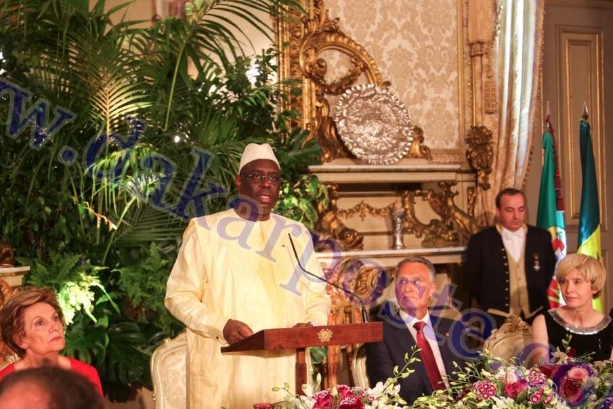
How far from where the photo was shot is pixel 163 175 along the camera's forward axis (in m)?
5.08

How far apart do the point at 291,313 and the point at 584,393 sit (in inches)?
45.9

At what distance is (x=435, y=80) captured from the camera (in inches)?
276

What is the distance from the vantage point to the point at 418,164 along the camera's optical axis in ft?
21.5

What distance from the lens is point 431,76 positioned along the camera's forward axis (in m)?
7.00

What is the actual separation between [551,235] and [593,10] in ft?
9.68

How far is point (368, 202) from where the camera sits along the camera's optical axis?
22.2ft

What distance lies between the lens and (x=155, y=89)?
5.23 metres

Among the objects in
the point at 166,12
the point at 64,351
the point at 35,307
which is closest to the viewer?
the point at 35,307

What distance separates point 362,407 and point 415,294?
5.26ft

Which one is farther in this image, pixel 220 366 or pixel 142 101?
pixel 142 101

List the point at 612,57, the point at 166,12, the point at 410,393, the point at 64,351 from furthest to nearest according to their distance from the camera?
1. the point at 612,57
2. the point at 166,12
3. the point at 64,351
4. the point at 410,393

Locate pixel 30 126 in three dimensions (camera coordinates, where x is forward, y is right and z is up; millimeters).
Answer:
(5062, -1490, 420)

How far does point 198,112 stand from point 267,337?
2977 millimetres

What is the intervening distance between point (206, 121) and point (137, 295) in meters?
1.06

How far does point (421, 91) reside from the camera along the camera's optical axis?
6947mm

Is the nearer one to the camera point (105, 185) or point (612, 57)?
point (105, 185)

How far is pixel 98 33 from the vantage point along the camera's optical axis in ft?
16.7

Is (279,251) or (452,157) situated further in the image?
(452,157)

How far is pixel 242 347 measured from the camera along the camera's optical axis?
2.70 meters

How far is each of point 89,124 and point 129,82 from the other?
325mm

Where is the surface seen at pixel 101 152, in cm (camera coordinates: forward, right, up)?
(508, -111, 28)

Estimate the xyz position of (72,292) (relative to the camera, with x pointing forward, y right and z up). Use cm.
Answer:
(492, -123, -46)
